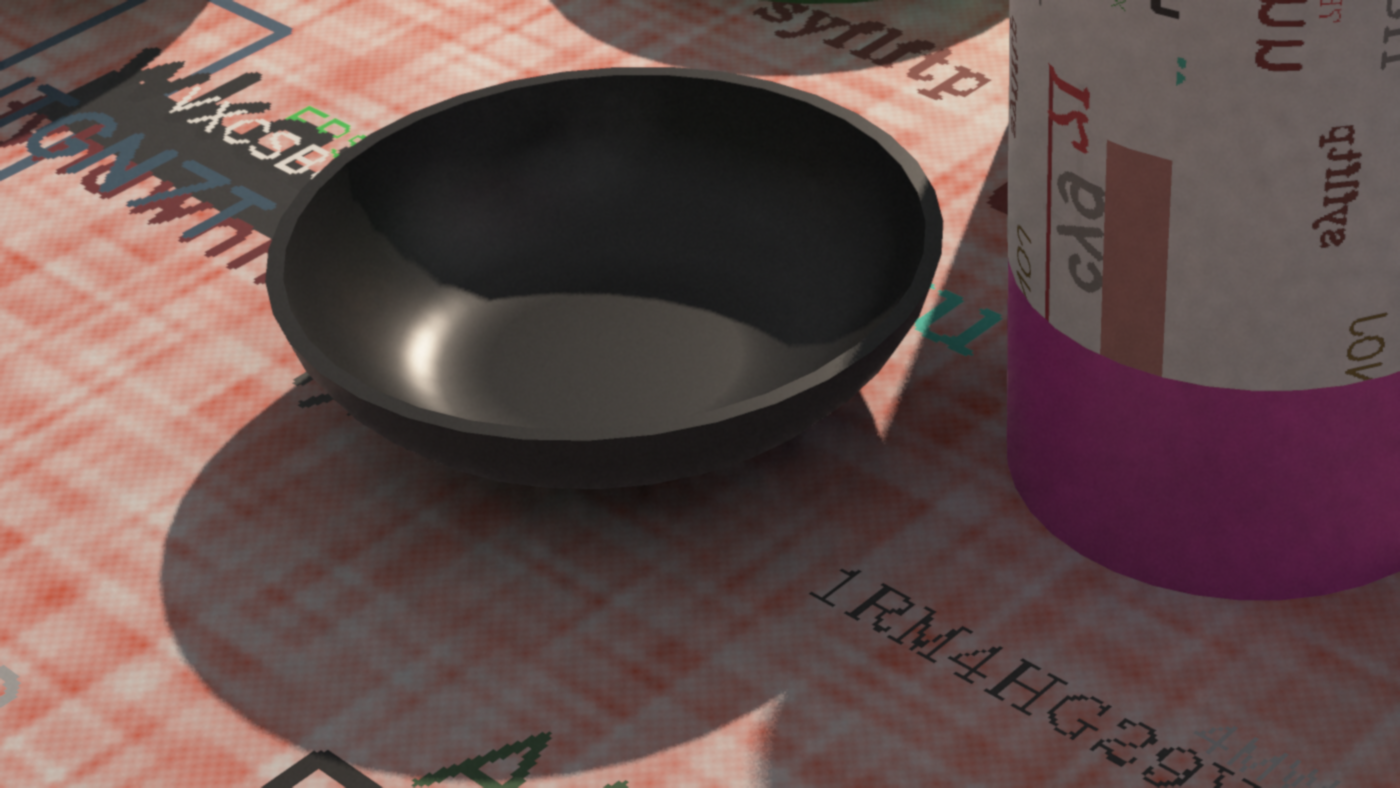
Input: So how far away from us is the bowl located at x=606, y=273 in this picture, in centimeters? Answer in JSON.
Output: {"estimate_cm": 51.0}
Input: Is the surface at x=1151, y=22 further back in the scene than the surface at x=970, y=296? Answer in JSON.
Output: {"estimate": false}
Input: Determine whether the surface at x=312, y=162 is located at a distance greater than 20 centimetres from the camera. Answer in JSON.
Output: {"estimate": true}
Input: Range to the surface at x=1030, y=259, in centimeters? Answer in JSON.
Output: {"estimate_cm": 42.7}
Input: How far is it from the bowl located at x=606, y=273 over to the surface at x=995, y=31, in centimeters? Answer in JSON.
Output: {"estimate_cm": 11.8}
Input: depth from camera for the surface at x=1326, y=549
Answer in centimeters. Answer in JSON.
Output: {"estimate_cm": 42.8}
